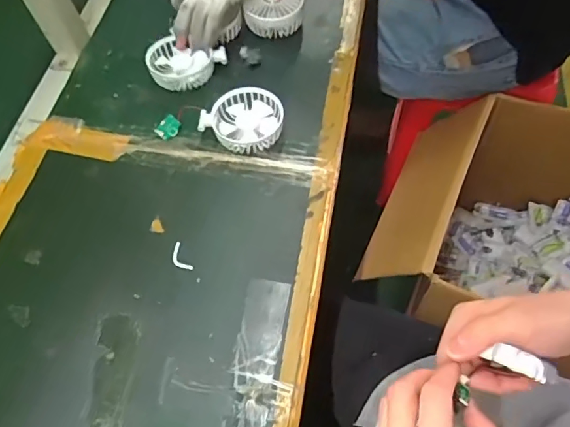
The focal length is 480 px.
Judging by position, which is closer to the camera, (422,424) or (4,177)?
(422,424)

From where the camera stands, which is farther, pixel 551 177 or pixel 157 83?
pixel 551 177

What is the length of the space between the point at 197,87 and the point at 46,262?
0.297 metres

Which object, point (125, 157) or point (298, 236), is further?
point (125, 157)

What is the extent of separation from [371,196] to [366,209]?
43mm

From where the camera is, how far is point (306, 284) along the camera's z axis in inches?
20.30

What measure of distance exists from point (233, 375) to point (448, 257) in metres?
0.749

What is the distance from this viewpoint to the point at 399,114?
122.9 centimetres

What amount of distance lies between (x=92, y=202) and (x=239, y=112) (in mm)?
212

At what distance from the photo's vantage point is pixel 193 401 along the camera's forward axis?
0.468 meters

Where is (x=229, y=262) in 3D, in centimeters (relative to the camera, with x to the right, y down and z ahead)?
(-6.2, 5.5, 53.9)

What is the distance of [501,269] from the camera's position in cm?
99.4

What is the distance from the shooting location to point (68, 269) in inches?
21.45

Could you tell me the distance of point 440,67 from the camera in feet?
2.921

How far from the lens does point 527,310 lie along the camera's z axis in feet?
1.114

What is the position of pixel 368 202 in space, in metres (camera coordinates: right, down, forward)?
(0.236, -0.032, 1.357)

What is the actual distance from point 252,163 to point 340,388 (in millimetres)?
305

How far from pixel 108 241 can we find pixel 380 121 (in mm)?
1059

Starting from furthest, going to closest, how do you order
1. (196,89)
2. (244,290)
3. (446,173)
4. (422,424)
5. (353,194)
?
1. (353,194)
2. (446,173)
3. (196,89)
4. (244,290)
5. (422,424)

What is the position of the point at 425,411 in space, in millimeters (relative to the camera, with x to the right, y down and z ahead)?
(88, 125, 305)

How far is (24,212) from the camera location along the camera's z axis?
1.932 ft

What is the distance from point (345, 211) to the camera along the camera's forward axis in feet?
4.350

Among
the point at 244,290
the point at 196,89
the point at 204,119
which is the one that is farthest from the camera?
the point at 196,89
